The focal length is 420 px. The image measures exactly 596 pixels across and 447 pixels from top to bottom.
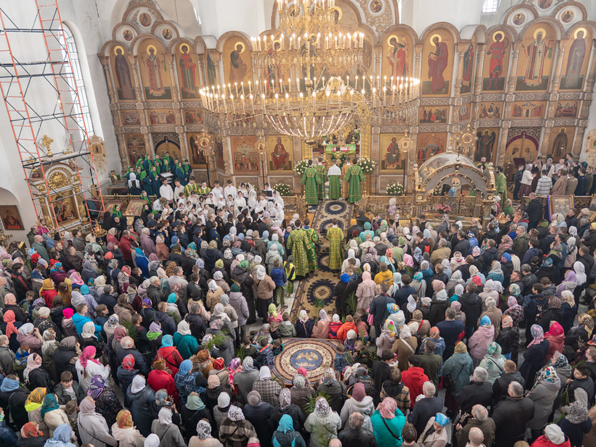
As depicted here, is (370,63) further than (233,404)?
Yes

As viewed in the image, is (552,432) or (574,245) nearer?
(552,432)

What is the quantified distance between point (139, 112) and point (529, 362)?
17646 mm

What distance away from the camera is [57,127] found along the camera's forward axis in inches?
603

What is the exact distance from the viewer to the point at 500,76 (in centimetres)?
1689

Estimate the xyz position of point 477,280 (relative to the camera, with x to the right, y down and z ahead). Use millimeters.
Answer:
(3363, 1063, 7840)

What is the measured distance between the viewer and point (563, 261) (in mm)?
9056

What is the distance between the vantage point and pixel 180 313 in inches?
330

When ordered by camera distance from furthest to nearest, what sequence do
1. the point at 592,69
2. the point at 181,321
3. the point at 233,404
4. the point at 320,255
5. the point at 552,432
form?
1. the point at 592,69
2. the point at 320,255
3. the point at 181,321
4. the point at 233,404
5. the point at 552,432

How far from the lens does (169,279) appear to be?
28.0 feet

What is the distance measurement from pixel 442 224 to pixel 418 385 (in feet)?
19.2

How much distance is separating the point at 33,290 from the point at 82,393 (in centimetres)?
319

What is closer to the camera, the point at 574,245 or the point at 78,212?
the point at 574,245

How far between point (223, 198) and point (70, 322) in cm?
828

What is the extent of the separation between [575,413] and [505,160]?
15.2m

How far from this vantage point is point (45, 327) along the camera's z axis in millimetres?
7292

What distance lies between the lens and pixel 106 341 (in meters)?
7.89

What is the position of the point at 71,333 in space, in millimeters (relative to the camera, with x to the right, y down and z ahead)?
(-3839, 1875, 7314)

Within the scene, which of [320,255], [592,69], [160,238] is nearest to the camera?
[160,238]

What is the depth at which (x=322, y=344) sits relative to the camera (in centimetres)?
737

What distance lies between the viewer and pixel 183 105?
18612 millimetres

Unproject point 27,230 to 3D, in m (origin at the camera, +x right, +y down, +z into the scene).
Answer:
(-8.75, 0.23, 13.97)

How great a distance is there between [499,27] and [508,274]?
12.0 metres
